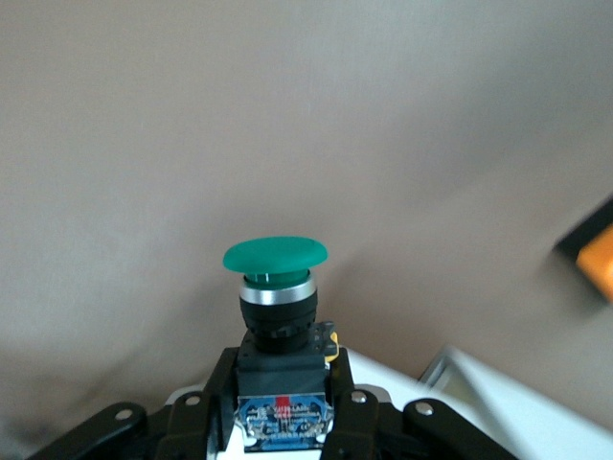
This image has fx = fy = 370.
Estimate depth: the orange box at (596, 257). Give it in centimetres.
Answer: 30.1 centimetres
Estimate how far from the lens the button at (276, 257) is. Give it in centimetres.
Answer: 13.4 centimetres
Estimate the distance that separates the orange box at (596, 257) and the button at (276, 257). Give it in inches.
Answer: 11.8 inches
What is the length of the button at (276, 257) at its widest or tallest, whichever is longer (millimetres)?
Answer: 37 millimetres
